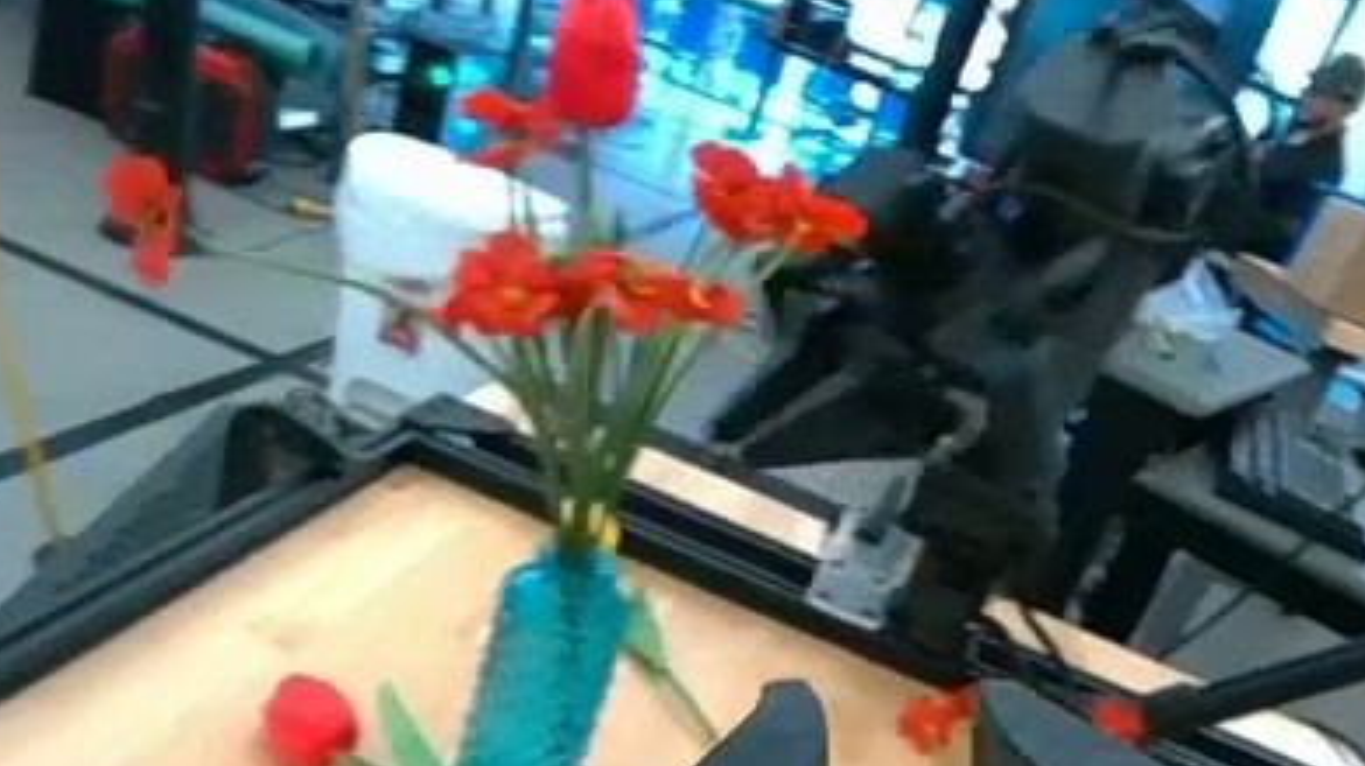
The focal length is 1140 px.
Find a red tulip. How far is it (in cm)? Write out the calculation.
Location: (306, 708)
Endpoints: (273, 693), (338, 757)
Size in the image = √((338 − 273)² + (757 − 693)²) = 91 px
Actual size ≈ 4.0 cm
Depth = focal length × actual size / size in the image = 1140 × 4.0 / 91 = 50.1 cm
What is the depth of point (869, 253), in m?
0.49
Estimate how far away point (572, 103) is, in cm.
35.6
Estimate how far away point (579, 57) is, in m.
0.35
